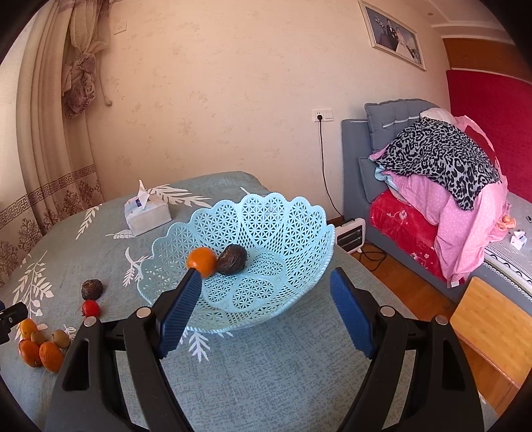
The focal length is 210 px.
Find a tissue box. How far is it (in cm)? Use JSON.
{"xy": [141, 219], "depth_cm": 36.1}
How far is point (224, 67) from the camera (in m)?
0.983
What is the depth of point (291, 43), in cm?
102.1
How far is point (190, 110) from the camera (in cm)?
102.9
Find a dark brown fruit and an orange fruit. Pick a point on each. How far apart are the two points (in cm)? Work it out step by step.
Dark brown fruit: at (231, 261), depth: about 22.5 cm
Orange fruit: at (202, 258), depth: about 23.3 cm
Offset across the image: about 3.7 cm
Depth offset = 23.3 - 22.5 = 0.8 cm
Distance = sqrt(offset across the image^2 + depth offset^2) = sqrt(3.7^2 + 0.8^2) = 3.8 cm
